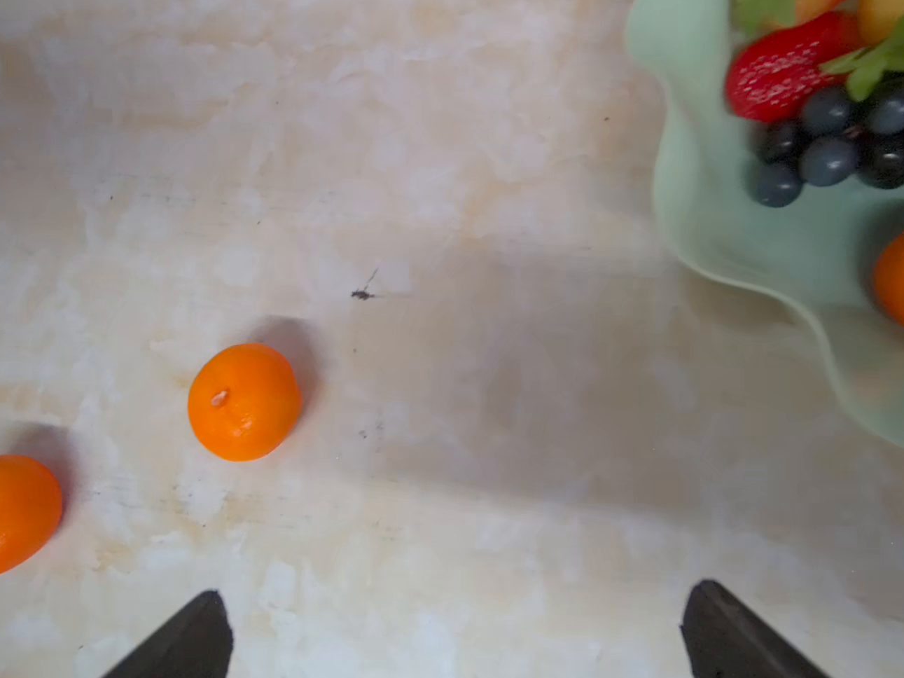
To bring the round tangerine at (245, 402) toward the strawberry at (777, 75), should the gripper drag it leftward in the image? No
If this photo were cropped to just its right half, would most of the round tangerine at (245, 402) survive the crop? No
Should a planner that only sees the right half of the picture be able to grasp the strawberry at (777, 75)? Yes
